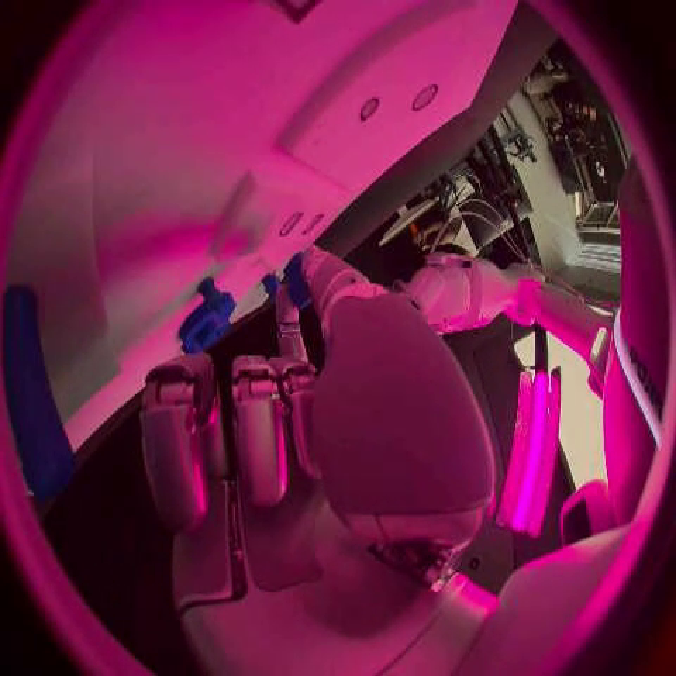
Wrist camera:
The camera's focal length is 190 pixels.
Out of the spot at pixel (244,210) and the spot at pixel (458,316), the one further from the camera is the spot at pixel (458,316).
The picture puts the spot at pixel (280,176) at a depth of 83 mm.
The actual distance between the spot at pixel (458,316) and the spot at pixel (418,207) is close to 1239 mm.
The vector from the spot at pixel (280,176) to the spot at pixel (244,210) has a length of 24 mm.
